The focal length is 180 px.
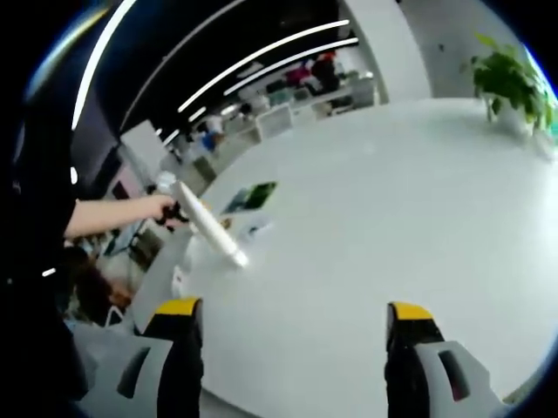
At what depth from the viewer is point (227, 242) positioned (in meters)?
0.289

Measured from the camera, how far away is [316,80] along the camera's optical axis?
11.537 ft

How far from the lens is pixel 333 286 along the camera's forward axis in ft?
0.713

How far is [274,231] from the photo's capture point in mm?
357

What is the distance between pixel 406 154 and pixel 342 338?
40.6 cm

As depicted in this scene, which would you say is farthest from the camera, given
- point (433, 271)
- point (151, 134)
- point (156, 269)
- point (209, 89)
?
point (209, 89)

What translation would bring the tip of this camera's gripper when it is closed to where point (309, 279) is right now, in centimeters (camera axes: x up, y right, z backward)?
(-2.7, 1.5, -11.2)

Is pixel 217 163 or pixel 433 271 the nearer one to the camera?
pixel 433 271

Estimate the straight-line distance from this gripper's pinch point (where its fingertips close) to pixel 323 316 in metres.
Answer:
0.092

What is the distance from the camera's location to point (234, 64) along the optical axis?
341.9 cm

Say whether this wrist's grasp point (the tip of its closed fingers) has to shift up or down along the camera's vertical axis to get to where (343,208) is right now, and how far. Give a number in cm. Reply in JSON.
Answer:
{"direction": "up", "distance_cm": 7.3}

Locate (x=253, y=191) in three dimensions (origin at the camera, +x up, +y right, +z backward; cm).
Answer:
(8.3, -11.0, -54.1)

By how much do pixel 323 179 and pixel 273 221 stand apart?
0.154 metres

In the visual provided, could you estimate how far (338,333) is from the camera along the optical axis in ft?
0.553

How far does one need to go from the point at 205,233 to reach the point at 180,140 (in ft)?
18.618

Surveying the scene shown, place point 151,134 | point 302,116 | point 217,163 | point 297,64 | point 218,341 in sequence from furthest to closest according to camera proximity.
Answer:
point 297,64, point 151,134, point 217,163, point 302,116, point 218,341

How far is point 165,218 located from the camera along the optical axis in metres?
0.416

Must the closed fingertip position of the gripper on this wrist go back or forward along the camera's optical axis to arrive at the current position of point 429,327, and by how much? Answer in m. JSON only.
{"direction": "back", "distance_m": 0.072}

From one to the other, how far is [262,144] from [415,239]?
103.0cm

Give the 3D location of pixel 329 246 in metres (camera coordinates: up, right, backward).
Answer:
(-0.042, 0.058, -0.270)

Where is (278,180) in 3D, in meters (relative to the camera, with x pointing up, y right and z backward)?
(0.110, -0.033, -0.527)

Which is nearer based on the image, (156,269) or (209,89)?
(156,269)

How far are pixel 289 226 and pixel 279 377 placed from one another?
0.836ft

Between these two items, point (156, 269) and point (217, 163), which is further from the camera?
point (217, 163)

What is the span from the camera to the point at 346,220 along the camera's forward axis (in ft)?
0.964

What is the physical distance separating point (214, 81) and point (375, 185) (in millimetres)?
5445

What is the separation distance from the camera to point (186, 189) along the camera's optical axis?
22.3 cm
